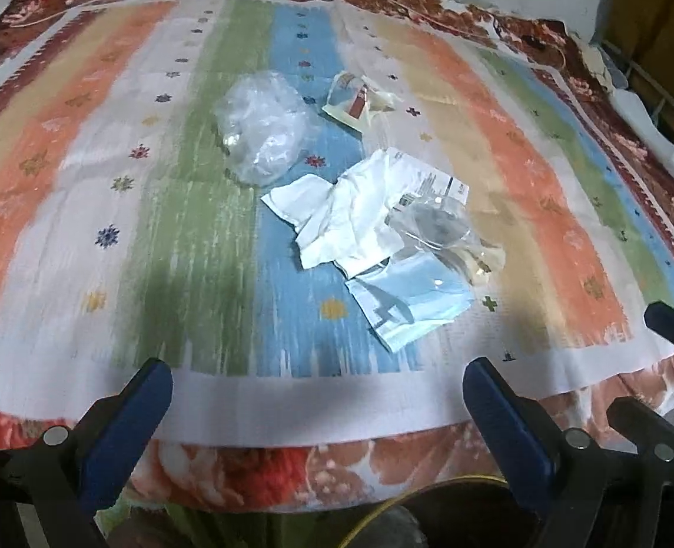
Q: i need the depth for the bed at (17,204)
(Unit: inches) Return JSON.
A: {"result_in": 9.7}
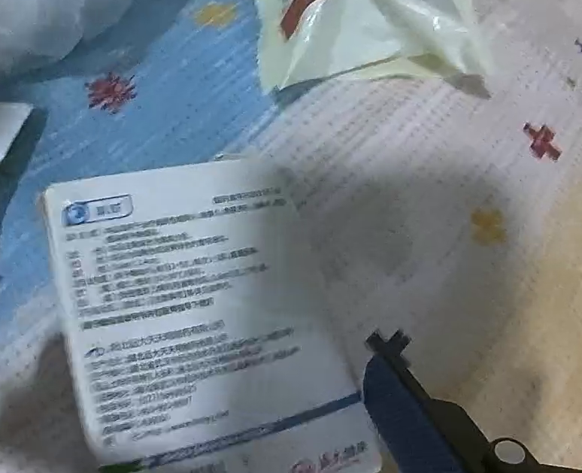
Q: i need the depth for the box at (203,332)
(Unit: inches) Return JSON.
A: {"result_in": 4.4}
